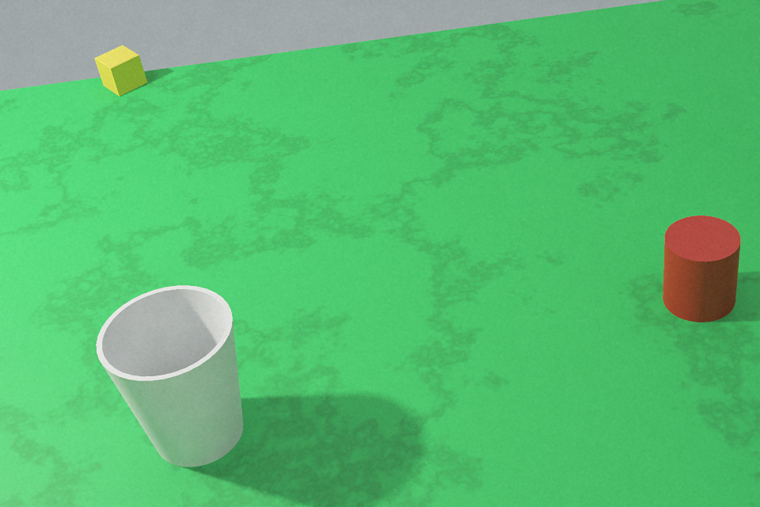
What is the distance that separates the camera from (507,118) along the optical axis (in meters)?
0.859

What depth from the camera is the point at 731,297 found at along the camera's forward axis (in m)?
0.659

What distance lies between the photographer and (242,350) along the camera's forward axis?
2.287 feet

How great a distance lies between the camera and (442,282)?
2.367ft

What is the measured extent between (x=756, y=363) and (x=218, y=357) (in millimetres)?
298

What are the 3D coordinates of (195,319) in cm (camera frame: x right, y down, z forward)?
(-10.3, 3.7, 63.3)

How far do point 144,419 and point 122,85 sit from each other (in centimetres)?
43.6

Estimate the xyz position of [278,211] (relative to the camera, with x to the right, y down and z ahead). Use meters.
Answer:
(-0.072, -0.030, 0.805)

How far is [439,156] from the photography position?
0.831 meters

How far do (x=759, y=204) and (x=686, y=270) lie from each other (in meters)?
0.128

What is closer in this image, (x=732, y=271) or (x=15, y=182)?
(x=732, y=271)

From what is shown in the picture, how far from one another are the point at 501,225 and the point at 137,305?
10.19 inches

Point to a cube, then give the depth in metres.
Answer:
(121, 70), 0.955 metres

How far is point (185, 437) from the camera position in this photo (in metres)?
0.608

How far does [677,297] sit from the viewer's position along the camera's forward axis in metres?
0.660

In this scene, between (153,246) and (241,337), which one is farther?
(153,246)

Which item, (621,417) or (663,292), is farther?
(663,292)

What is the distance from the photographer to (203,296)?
2.037 ft
